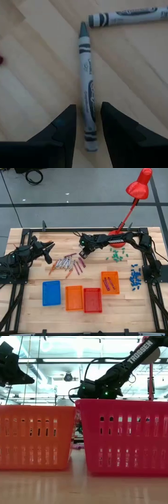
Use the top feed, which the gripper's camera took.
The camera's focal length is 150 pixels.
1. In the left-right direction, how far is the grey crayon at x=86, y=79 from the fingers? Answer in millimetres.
Close to 2 mm to the left.
